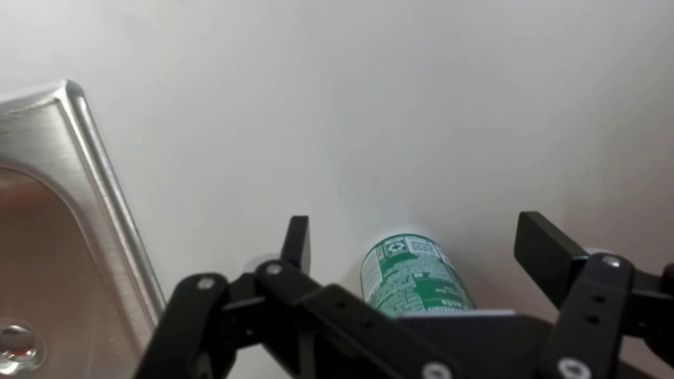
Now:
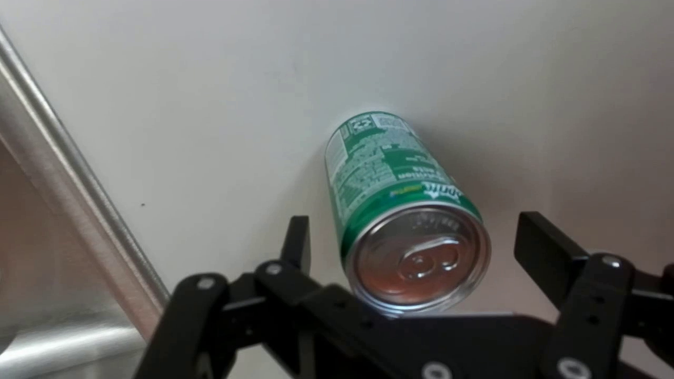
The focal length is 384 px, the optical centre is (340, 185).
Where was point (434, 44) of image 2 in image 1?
[463, 178]
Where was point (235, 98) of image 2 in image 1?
[284, 217]
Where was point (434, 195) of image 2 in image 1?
hidden
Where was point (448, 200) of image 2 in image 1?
hidden
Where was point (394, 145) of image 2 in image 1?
[425, 274]
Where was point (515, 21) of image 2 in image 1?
[536, 160]
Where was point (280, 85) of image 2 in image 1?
[324, 208]
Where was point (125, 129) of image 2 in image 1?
[188, 239]
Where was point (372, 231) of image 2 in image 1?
hidden
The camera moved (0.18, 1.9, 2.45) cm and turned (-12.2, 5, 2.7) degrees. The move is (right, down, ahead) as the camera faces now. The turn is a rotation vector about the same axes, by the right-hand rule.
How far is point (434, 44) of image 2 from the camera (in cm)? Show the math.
In image 1: (463, 178)
Lens distortion: small
With the camera's turn undone = (463, 178) rotated by (12.2, -5, -2.7) degrees = (427, 91)
Disparity in y = 91 - 44 = 47 px
Pixels from centre = 91 - 185 = -94 px
Depth = (focal length * move down - pixels from centre * move ahead) / disparity = (384 * 1.9 - (-94) * 2.45) / 47 = (729.6 - (-230.3)) / 47 = 959.9 / 47 = 20.4 cm
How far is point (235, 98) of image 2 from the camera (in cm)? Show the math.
In image 1: (284, 217)
Lens distortion: small
With the camera's turn undone = (284, 217) rotated by (12.2, -5, -2.7) degrees = (248, 138)
Disparity in y = 138 - 98 = 40 px
Pixels from centre = 138 - 185 = -47 px
Depth = (focal length * move down - pixels from centre * move ahead) / disparity = (384 * 1.9 - (-47) * 2.45) / 40 = (729.6 - (-115.15)) / 40 = 844.75 / 40 = 21.1 cm
